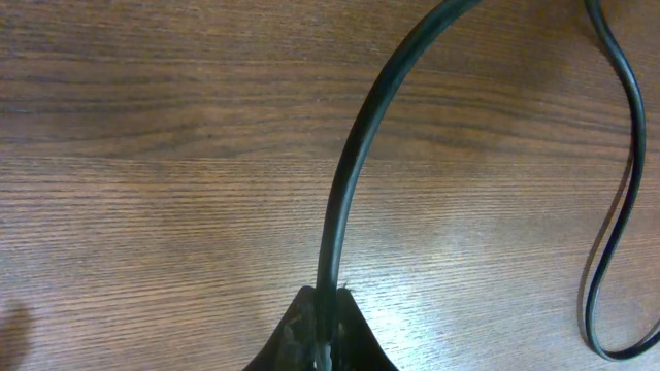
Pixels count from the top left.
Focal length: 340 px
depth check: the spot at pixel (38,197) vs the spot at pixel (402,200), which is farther Of the spot at pixel (38,197) and the spot at pixel (402,200), the one farther from the camera is the spot at pixel (402,200).
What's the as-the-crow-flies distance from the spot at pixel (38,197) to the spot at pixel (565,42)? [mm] The segment joining the spot at pixel (38,197) and the spot at pixel (565,42) has a length of 272 mm.
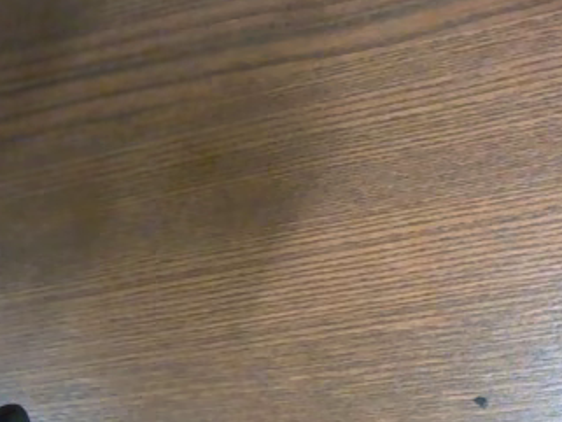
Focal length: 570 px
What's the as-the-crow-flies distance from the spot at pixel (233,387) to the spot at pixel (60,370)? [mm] The segment joining the spot at pixel (233,387) and the spot at pixel (60,370) has a length of 74 mm.
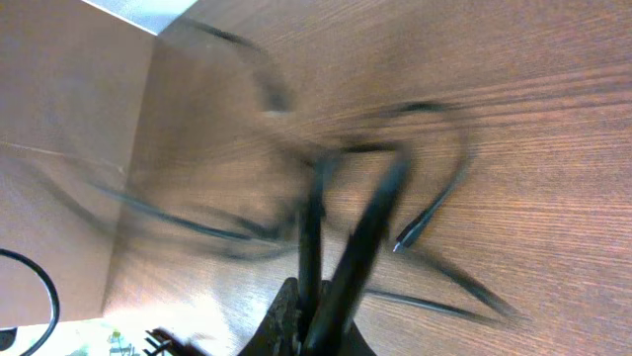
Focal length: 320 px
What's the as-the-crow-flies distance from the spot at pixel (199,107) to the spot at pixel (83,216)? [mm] The segment joining the spot at pixel (199,107) and the spot at pixel (83,216) has a length of 461 mm.
